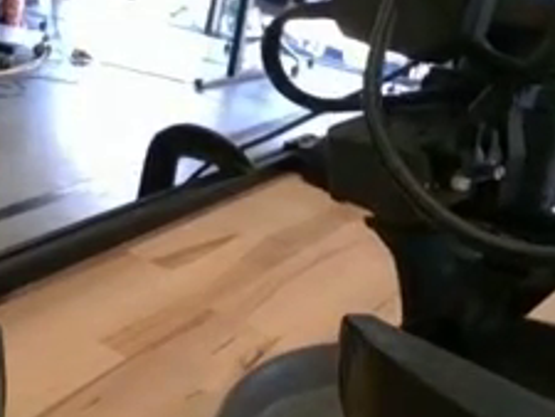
Q: i need the depth for the point at (213, 280)
In centimeters, please. Number only.
A: 57
Q: Can you tell how far the point at (3, 154) is from the camera? In centimeters, please. Number only.
A: 320
Q: Next: the point at (218, 371) or the point at (65, 119), which is closer to the camera?
A: point at (218, 371)
Q: Who is nearer to the camera, the point at (171, 45) or the point at (8, 346)?
A: point at (8, 346)
Q: How far is the point at (171, 35) from where the picture was taken? In centimeters, please. Number only.
A: 491
